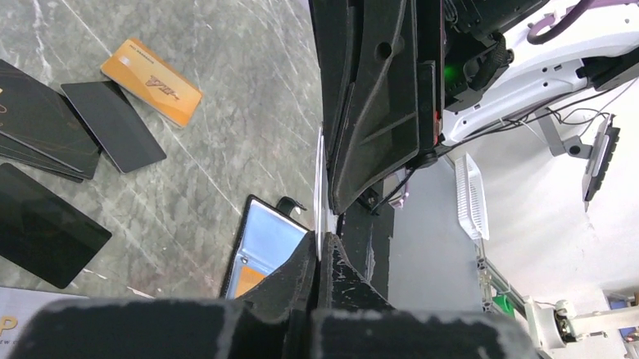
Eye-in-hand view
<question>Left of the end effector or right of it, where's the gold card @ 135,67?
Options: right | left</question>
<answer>left</answer>
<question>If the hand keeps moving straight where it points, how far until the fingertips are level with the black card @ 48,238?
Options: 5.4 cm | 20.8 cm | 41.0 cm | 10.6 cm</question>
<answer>5.4 cm</answer>
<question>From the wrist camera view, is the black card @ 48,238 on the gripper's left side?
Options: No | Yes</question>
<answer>Yes</answer>
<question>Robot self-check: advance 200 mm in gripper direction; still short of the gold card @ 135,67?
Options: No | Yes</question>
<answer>Yes</answer>
